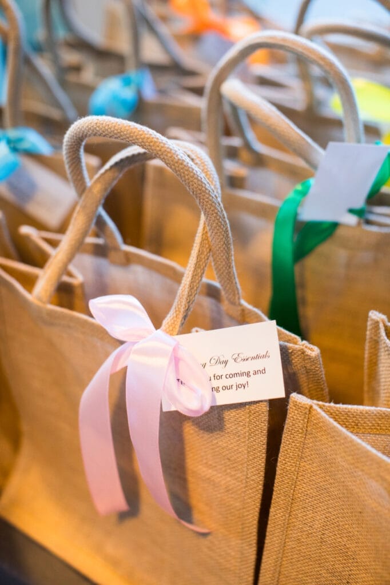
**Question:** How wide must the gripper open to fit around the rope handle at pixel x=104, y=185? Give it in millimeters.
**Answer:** Approximately 143 mm.

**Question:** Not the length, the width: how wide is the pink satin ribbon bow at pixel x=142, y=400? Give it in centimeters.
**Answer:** Around 9 cm, I'd say.

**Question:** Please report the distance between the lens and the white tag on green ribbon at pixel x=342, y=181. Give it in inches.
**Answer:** Approximately 24 in.

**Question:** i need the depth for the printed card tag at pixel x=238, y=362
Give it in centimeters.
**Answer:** I'd estimate 51 cm.

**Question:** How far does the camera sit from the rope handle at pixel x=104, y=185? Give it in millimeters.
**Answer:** 564 mm or so.

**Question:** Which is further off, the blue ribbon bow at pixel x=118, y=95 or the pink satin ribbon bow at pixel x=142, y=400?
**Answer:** Looks like the blue ribbon bow.

